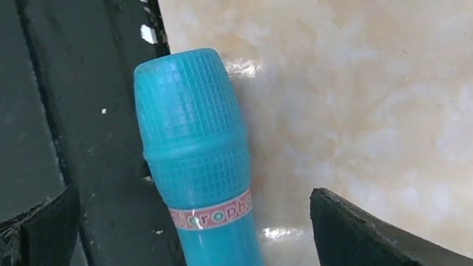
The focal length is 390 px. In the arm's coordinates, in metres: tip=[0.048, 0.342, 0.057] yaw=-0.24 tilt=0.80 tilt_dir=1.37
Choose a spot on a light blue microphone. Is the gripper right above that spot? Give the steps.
Light blue microphone: at (189, 118)
Going straight down, the gripper lands at: (195, 193)
Error right in the image ≈ -0.002 m
Error up in the image ≈ 0.029 m
Image right, in the arm's axes = (cos(yaw), sin(yaw)) = (cos(-0.24), sin(-0.24)) = (0.971, -0.238)
Image up, in the arm's axes = (-sin(yaw), cos(yaw)) = (0.238, 0.971)
Move = error right * image right + error up * image up = -0.002 * (0.971, -0.238) + 0.029 * (0.238, 0.971) = (0.005, 0.029) m
Goal = tip + move = (0.048, 0.342) + (0.005, 0.029) = (0.053, 0.371) m
Distance to move = sqrt(0.005^2 + 0.029^2) = 0.029 m
Lined up (within 0.02 m)? 0.029 >= 0.02, so no
